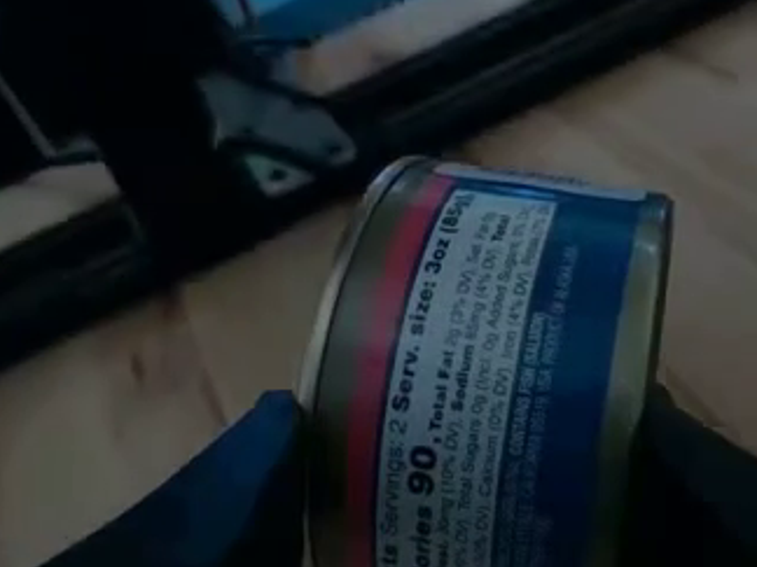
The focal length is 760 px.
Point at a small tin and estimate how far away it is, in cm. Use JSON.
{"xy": [484, 416], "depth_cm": 9.1}
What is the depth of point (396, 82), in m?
0.423
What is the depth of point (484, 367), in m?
0.092
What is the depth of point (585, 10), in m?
0.428
